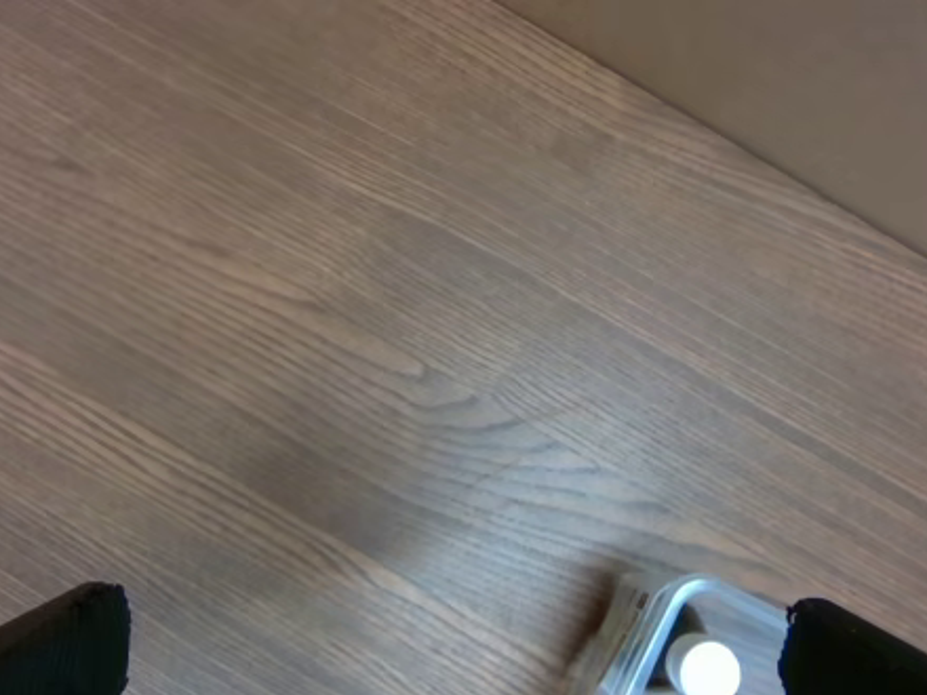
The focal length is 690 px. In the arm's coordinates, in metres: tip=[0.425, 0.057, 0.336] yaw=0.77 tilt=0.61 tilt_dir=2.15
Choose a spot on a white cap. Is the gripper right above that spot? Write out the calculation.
White cap: pixel (700, 662)
Going straight down, the gripper lands at: (380, 512)
Gap right in the picture ~ 0.150 m
Gap up in the picture ~ -0.065 m
Picture right, in the arm's axes = (cos(yaw), sin(yaw)) = (cos(0.77), sin(0.77)) = (0.718, 0.696)
Picture up, in the arm's axes = (-sin(yaw), cos(yaw)) = (-0.696, 0.718)
Move = gap right * picture right + gap up * picture up = 0.150 * (0.718, 0.696) + (-0.065) * (-0.696, 0.718) = (0.153, 0.058) m
Goal = tip + move = (0.425, 0.057) + (0.153, 0.058) = (0.578, 0.115) m
Distance to move = sqrt(0.153**2 + 0.058**2) = 0.164 m
Lined up (within 0.02 m)? 0.164 >= 0.02, so no
